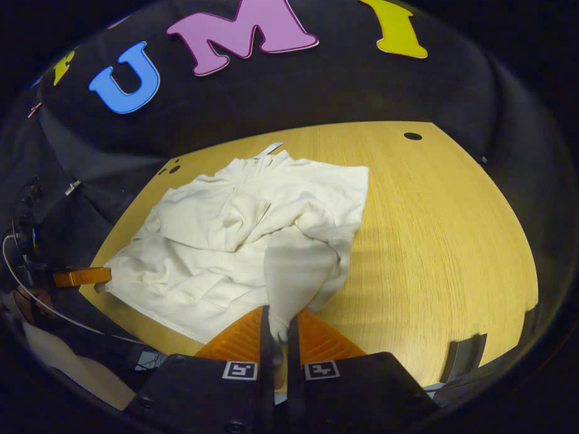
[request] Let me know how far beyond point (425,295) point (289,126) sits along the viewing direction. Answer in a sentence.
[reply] Relative to the camera, point (289,126) is deeper than point (425,295) by 421 millimeters.
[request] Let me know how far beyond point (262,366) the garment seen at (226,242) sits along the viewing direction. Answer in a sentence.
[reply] Relative to the camera, the garment seen at (226,242) is deeper than point (262,366) by 264 millimeters.
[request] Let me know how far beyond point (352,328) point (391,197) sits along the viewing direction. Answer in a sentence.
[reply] Relative to the camera, point (391,197) is deeper than point (352,328) by 140 millimeters.
